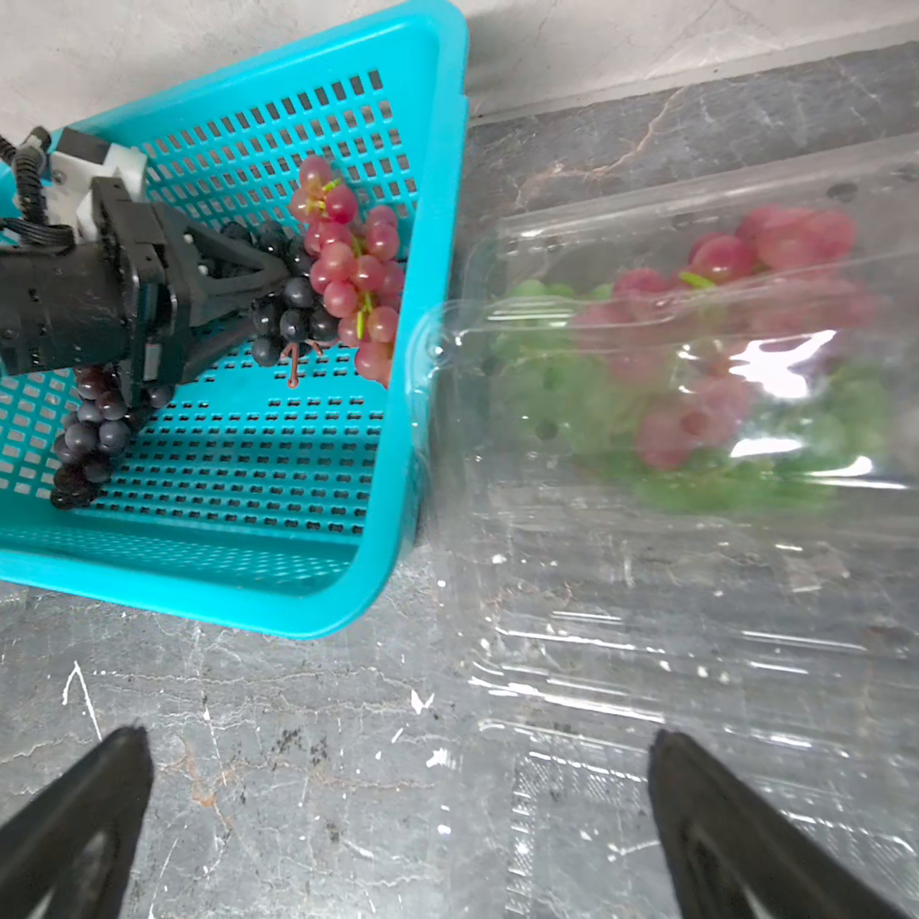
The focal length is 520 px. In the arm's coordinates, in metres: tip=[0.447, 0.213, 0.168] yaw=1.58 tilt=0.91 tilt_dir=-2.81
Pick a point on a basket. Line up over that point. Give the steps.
Basket: pixel (192, 590)
Where the gripper would land: (538, 713)
Offset right in the image ≈ -0.103 m
Offset up in the image ≈ 0.039 m
Image right, in the arm's axes = (cos(yaw), sin(yaw)) = (cos(1.58), sin(1.58)) = (-0.009, 1.000)
Image up, in the arm's axes = (-sin(yaw), cos(yaw)) = (-1.000, -0.009)
Move = offset right × image right + offset up × image up = -0.103 × (-0.009, 1.000) + 0.039 × (-1.000, -0.009) = (-0.038, -0.103) m
Target = tip + move = (0.447, 0.213) + (-0.038, -0.103) = (0.409, 0.110) m
Length of the move = √((-0.038)² + (-0.103)²) = 0.110 m
Already lined up (within 0.02 m)? 0.110 ≥ 0.02, so no
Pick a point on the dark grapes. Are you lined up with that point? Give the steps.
Dark grapes: pixel (294, 318)
Where the gripper would land: (538, 713)
Offset right in the image ≈ -0.122 m
Offset up in the image ≈ 0.199 m
Image right, in the arm's axes = (cos(yaw), sin(yaw)) = (cos(1.58), sin(1.58)) = (-0.009, 1.000)
Image up, in the arm's axes = (-sin(yaw), cos(yaw)) = (-1.000, -0.009)
Move = offset right × image right + offset up × image up = -0.122 × (-0.009, 1.000) + 0.199 × (-1.000, -0.009) = (-0.198, -0.124) m
Target = tip + move = (0.447, 0.213) + (-0.198, -0.124) = (0.249, 0.089) m
Length of the move = √((-0.198)² + (-0.124)²) = 0.234 m
Lined up (within 0.02 m)? 0.234 ≥ 0.02, so no
